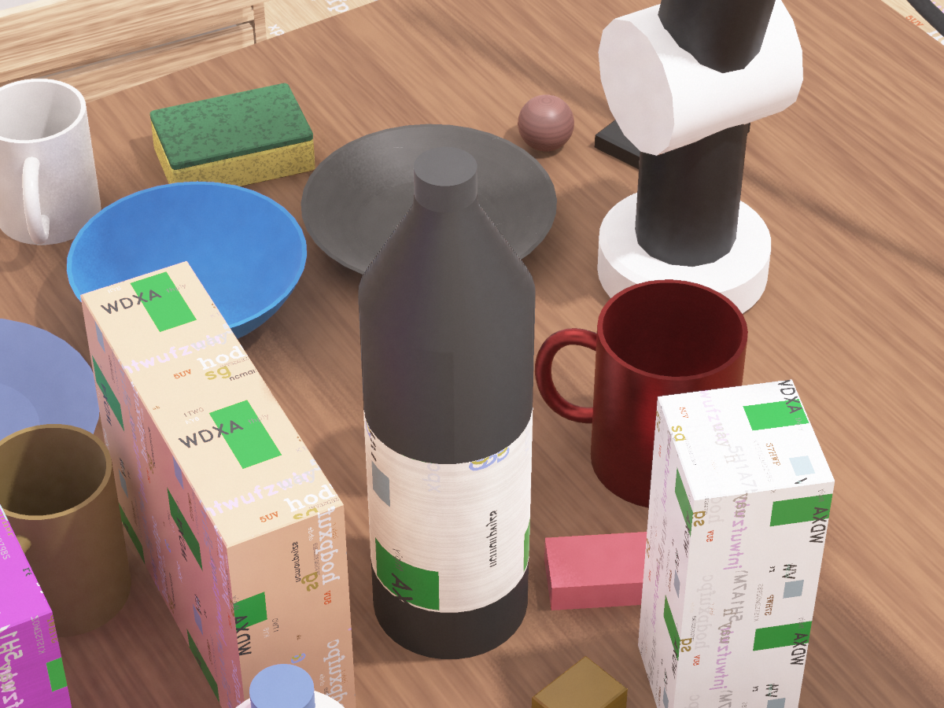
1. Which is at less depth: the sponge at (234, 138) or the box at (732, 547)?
The box.
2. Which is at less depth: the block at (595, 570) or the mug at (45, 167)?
The block.
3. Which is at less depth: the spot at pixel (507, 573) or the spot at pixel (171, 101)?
The spot at pixel (507, 573).
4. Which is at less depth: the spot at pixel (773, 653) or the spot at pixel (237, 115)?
The spot at pixel (773, 653).
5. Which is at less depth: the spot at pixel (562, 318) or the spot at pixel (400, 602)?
The spot at pixel (400, 602).
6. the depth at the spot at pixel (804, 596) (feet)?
3.6 feet.
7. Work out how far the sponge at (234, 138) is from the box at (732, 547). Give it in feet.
1.9 feet.
